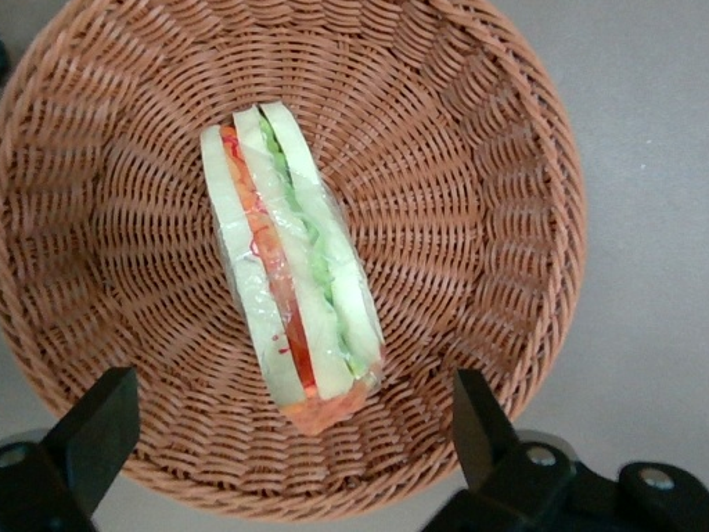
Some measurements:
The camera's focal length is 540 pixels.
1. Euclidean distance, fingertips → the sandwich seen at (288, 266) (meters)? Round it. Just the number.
0.06
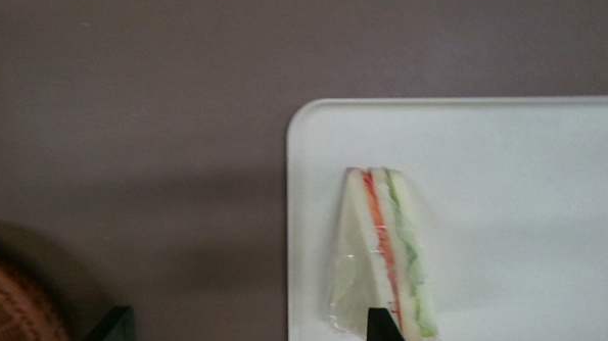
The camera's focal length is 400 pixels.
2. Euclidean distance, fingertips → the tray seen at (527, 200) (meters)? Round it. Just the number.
0.29
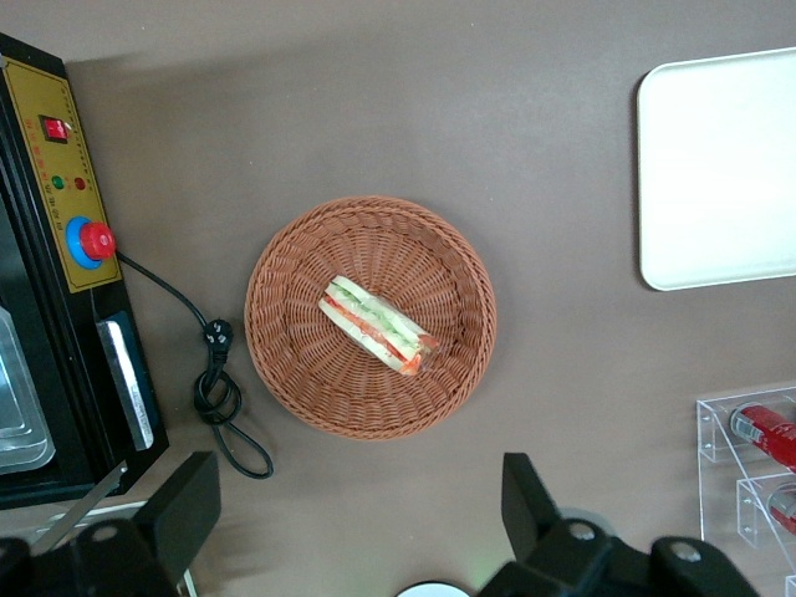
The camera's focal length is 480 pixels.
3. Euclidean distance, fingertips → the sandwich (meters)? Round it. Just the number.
0.36
